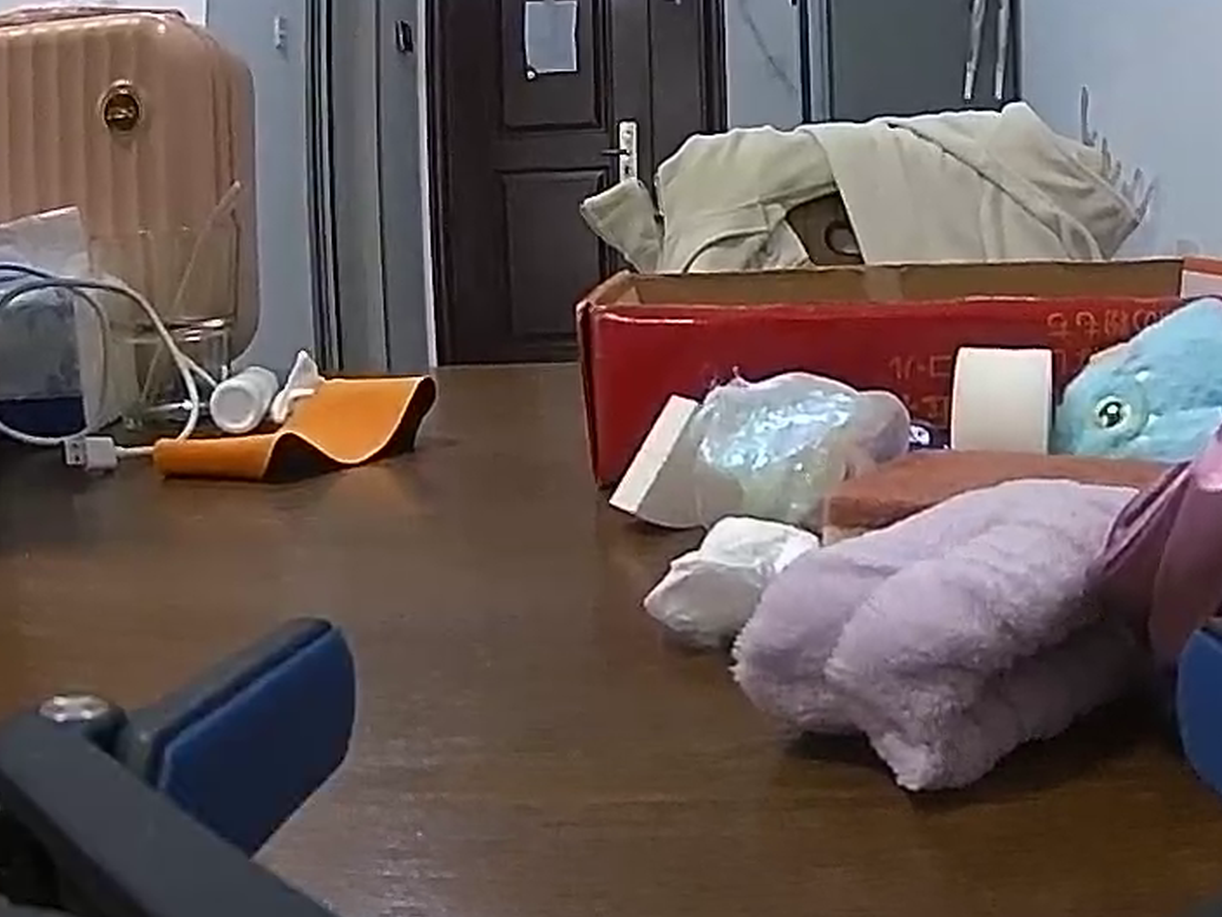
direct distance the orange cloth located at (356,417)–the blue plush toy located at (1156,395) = 36.5 cm
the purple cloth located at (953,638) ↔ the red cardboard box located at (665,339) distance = 27.6 cm
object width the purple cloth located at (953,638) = 6.9 cm
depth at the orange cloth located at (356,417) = 58.1 cm
